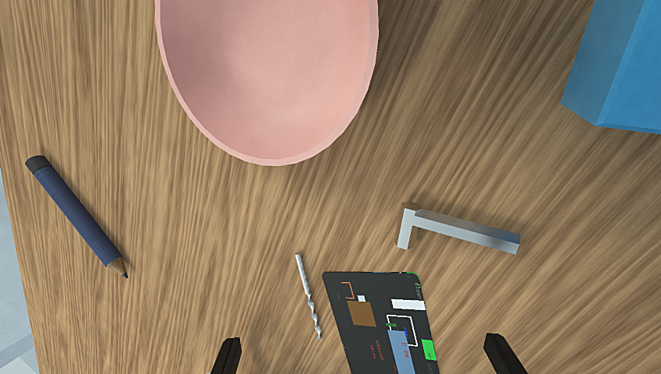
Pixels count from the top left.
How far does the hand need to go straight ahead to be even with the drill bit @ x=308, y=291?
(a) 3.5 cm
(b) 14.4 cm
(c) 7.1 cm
c
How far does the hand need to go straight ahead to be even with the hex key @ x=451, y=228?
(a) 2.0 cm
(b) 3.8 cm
b
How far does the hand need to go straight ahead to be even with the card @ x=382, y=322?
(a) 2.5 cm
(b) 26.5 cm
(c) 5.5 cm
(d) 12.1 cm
c
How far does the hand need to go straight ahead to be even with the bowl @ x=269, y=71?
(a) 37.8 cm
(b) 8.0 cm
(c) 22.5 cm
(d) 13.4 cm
b
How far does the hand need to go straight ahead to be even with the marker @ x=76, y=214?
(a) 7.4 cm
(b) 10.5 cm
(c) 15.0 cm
c
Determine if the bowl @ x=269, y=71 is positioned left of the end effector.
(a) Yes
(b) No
a
